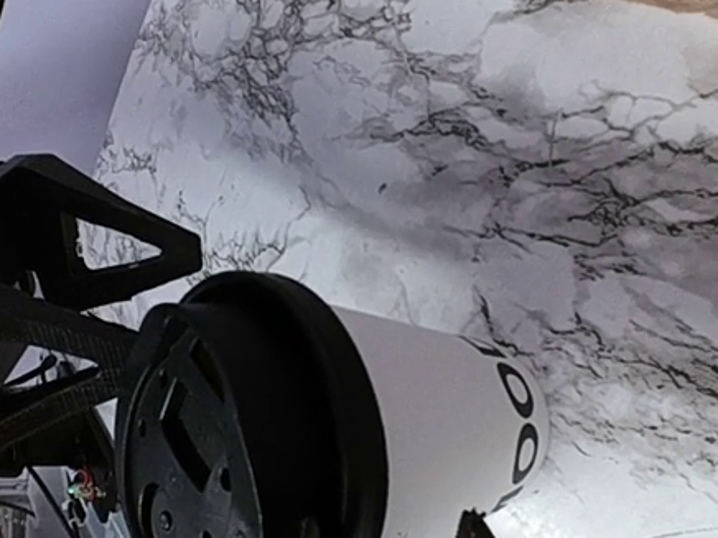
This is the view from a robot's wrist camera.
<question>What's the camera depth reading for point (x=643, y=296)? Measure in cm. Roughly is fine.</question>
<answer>~17 centimeters</answer>
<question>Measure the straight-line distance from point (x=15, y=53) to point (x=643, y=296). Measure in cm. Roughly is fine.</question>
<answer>~64 centimeters</answer>
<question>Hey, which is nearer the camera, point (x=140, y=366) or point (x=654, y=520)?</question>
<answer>Point (x=140, y=366)</answer>
